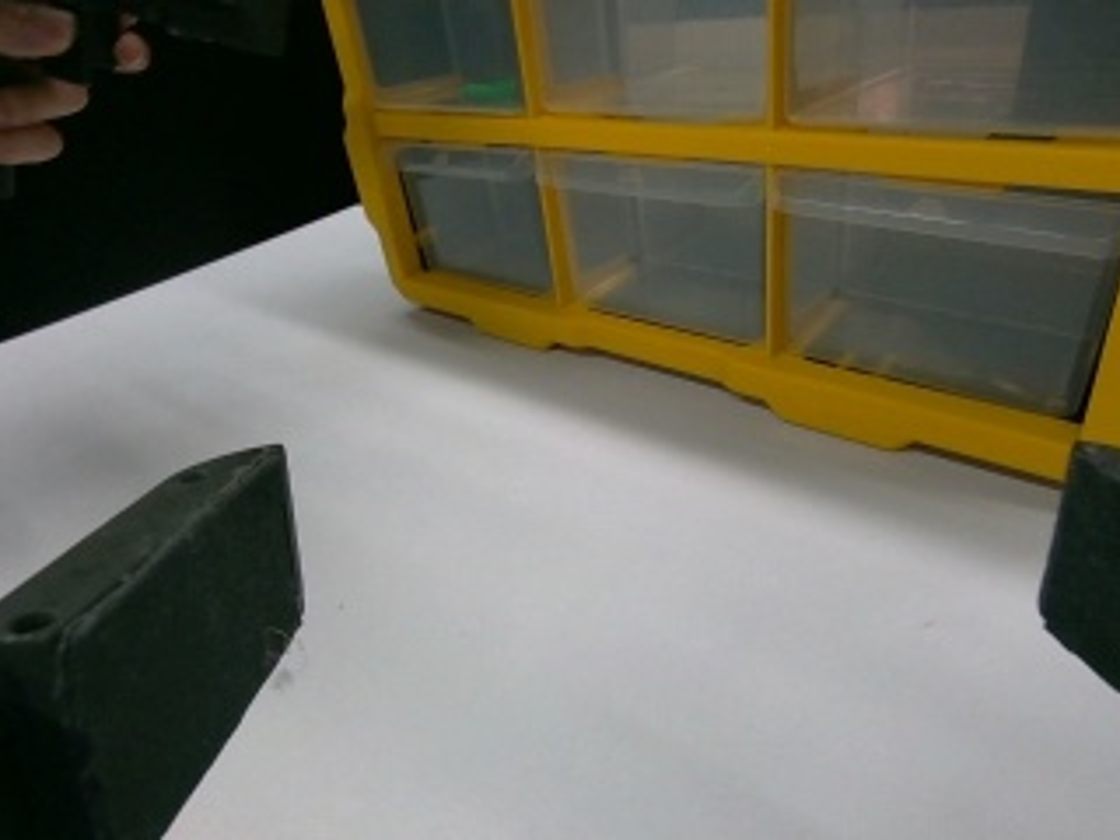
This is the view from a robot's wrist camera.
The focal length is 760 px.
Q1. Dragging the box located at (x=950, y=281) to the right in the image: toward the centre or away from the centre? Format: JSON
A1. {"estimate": "away from the centre"}

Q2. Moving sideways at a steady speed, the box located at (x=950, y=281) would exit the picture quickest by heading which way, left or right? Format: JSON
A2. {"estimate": "right"}

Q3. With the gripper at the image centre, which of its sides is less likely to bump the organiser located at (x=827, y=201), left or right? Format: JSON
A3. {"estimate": "left"}

